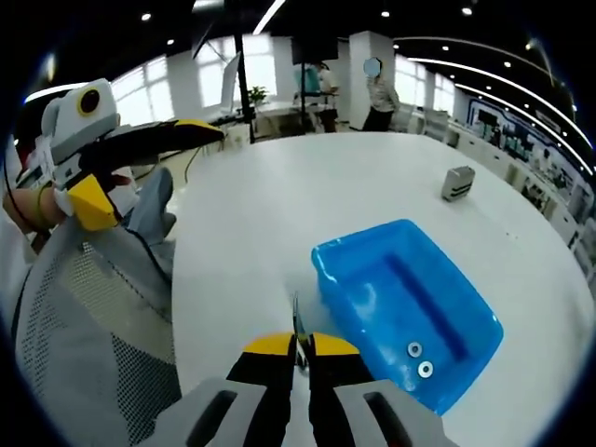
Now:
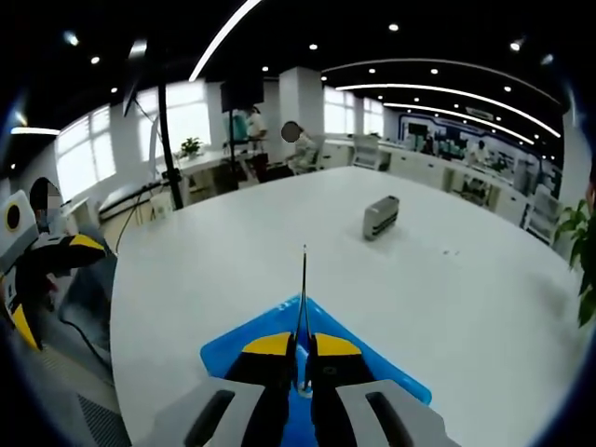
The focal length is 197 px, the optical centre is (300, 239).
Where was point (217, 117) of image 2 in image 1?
[285, 70]
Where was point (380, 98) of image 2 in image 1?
[452, 77]
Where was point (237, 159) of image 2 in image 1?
[307, 111]
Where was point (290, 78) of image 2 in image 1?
[361, 41]
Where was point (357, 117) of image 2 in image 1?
[427, 92]
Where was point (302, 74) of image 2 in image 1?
[373, 39]
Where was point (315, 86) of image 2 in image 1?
[387, 52]
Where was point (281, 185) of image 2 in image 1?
[355, 137]
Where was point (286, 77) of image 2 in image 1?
[357, 39]
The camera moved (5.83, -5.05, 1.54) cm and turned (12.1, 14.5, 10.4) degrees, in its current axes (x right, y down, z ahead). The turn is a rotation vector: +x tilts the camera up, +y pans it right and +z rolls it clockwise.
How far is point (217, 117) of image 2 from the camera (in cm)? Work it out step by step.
Same point in image 1: (285, 70)
Lens distortion: too large to triangulate
Depth by eye ~ 336.1 cm
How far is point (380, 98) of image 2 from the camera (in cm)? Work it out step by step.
Same point in image 1: (452, 77)
Lens distortion: too large to triangulate
Depth by eye ~ 482.0 cm
